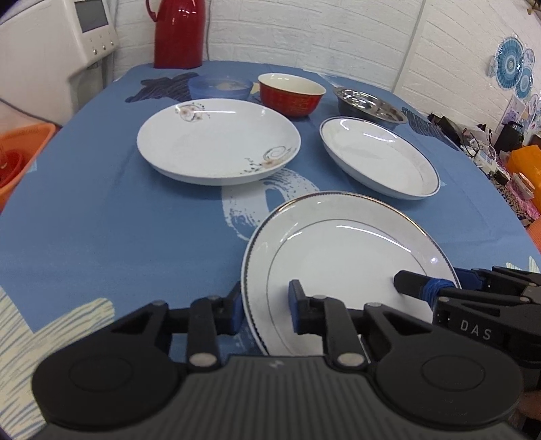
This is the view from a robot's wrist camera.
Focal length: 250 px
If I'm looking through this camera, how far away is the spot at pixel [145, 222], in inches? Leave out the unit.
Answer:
7.6
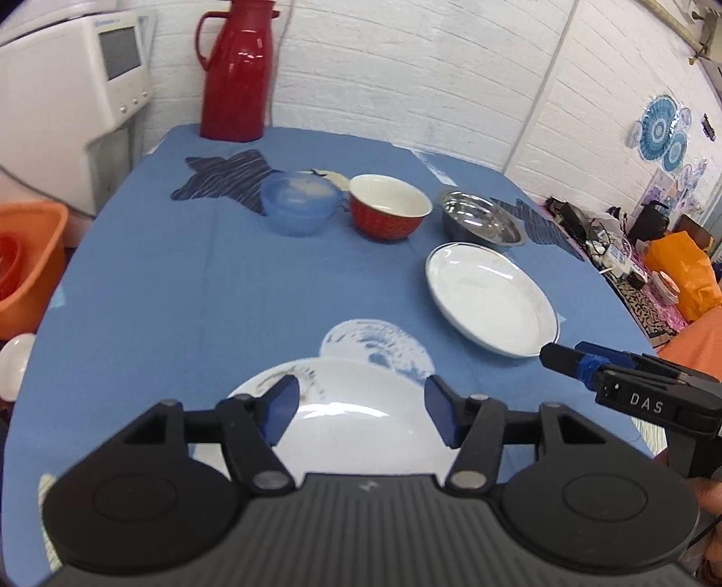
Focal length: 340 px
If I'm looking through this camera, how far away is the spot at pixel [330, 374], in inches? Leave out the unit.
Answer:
8.8
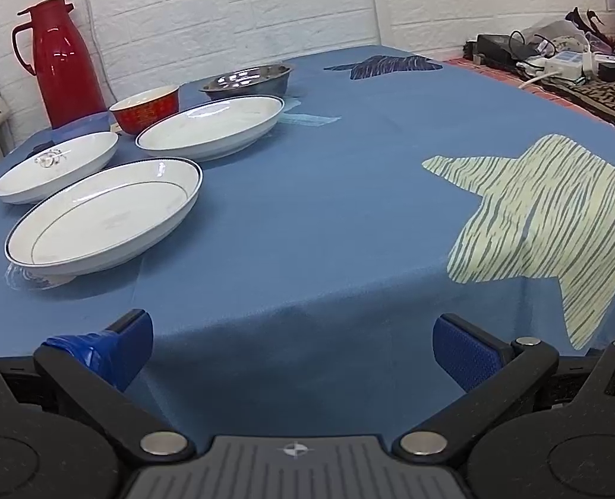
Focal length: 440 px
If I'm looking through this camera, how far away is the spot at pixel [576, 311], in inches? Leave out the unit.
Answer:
10.4
